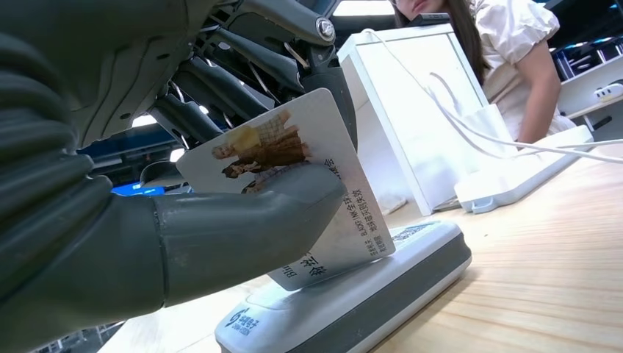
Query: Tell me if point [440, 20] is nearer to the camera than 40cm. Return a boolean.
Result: false
